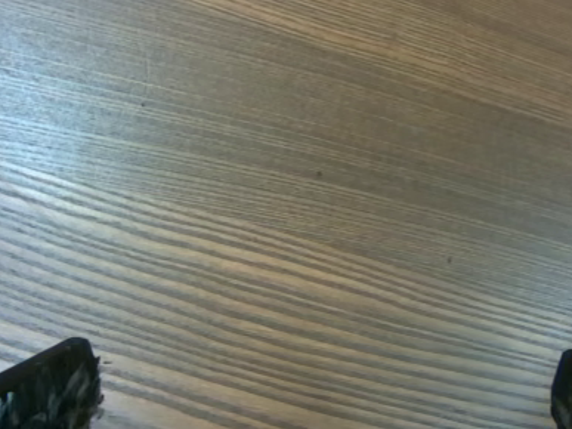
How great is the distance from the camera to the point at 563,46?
31.8 centimetres

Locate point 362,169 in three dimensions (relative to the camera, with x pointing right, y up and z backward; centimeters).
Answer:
(4.8, 2.8, -29.5)

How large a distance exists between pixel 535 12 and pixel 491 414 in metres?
0.273

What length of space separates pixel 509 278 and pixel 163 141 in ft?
0.759

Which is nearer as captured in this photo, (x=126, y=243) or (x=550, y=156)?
(x=126, y=243)

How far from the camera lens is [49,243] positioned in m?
0.273

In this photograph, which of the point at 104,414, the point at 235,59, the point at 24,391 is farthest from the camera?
the point at 235,59

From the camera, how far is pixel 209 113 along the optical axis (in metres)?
0.287

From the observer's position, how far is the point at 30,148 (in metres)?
0.276

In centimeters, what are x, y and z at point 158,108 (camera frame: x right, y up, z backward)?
(-7.3, 6.2, -28.4)

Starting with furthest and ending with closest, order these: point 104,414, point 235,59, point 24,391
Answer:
point 235,59
point 104,414
point 24,391

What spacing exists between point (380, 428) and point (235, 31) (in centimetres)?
25.4

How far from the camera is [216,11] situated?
293mm

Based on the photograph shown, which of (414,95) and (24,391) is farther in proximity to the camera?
(414,95)

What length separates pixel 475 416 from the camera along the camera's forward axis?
29.1 centimetres

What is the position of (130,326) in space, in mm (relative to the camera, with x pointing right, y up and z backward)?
(-84, -61, -274)

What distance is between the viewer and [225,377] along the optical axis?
0.278 meters

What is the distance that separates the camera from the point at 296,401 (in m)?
0.281

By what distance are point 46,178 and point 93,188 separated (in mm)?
25

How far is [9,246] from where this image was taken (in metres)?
0.271

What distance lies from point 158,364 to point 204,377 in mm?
26

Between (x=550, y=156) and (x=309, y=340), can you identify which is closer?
(x=309, y=340)

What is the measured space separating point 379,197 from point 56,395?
0.233 metres
